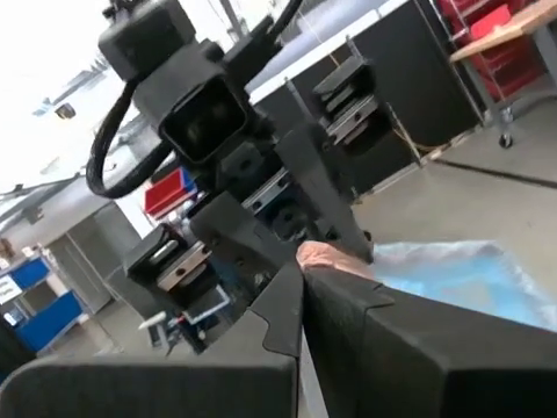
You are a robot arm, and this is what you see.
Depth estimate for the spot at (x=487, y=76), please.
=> Approximately 3.60 meters
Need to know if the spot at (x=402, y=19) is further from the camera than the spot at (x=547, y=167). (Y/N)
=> Y
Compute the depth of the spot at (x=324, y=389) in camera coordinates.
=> Approximately 0.08 meters
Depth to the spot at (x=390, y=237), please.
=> Approximately 3.22 meters
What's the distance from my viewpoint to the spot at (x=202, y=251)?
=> Approximately 0.22 meters
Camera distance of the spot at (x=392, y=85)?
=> Approximately 3.82 meters
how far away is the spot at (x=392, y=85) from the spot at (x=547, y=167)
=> Approximately 1.65 meters
